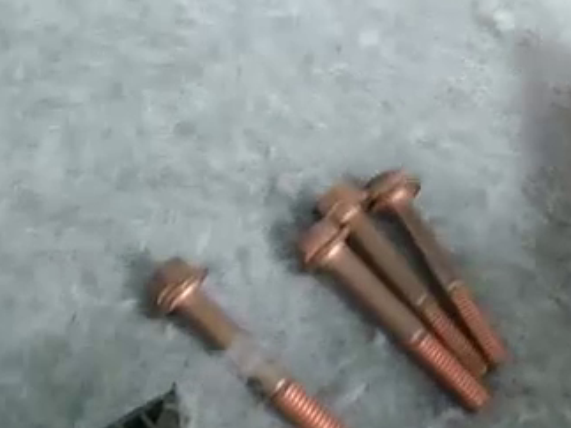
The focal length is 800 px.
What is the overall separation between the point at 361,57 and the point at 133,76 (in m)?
0.11

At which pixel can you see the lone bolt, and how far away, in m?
[250,363], 0.223 m

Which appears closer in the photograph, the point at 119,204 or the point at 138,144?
the point at 119,204

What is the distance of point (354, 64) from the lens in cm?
34.5

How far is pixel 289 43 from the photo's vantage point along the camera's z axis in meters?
0.34

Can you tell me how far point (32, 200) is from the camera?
23.3 cm

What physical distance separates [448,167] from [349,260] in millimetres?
89

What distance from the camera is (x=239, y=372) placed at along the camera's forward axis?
0.22 metres

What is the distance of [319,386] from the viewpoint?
0.23 meters

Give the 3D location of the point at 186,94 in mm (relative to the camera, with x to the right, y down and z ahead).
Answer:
(-36, -43, 292)

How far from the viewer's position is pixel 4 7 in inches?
11.34

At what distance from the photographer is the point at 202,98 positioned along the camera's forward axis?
0.29 meters

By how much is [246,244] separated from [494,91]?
0.558ft

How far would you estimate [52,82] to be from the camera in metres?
0.27

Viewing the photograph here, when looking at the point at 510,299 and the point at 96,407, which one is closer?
the point at 96,407

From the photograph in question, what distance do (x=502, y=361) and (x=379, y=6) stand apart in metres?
0.19

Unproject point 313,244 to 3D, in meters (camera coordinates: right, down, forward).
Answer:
(0.009, 0.010, 0.248)

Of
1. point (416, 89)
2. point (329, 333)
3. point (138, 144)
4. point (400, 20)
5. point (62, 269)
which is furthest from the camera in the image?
point (400, 20)
